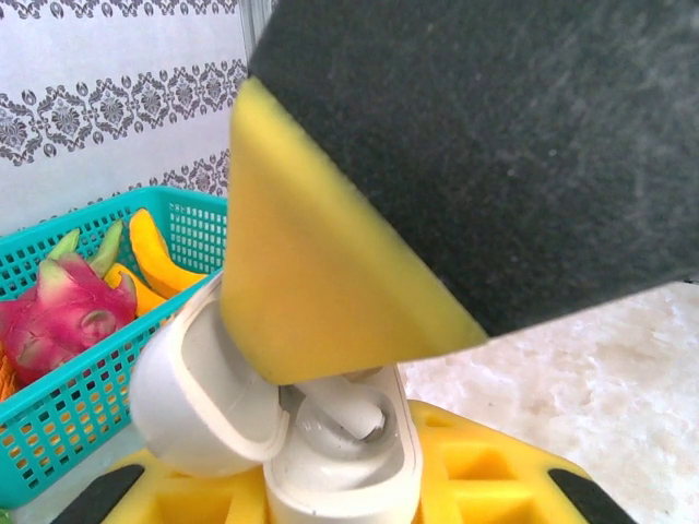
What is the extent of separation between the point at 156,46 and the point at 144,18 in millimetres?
34

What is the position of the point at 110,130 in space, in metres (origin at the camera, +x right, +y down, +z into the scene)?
(-0.288, -0.168, 0.531)

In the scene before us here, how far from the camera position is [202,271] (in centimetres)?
53.8

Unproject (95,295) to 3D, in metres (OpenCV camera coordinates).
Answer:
(-0.210, 0.025, 0.364)

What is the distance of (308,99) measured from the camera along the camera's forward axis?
1.60 inches

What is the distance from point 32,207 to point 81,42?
0.640 ft

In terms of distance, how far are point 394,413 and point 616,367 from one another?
407 millimetres

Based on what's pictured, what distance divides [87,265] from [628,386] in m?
0.503

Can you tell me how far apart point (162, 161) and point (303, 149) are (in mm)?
634

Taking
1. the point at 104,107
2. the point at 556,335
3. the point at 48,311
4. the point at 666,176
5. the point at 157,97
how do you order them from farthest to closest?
the point at 157,97, the point at 104,107, the point at 556,335, the point at 48,311, the point at 666,176

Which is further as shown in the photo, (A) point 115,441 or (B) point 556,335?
(B) point 556,335

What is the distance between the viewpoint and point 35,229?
0.458m

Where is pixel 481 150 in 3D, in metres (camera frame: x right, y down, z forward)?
(0.012, -0.010, 0.036)

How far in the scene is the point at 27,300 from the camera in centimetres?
34.8

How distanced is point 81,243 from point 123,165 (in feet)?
0.411

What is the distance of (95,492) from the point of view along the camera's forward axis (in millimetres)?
61

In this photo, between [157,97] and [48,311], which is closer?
[48,311]

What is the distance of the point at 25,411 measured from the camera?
0.852 ft

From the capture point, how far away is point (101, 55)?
50.1 centimetres

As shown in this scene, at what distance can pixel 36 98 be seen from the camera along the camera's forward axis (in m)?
0.452

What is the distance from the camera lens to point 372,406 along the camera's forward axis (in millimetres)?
69

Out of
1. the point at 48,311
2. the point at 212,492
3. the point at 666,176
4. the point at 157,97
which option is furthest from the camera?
the point at 157,97

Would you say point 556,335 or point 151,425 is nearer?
point 151,425
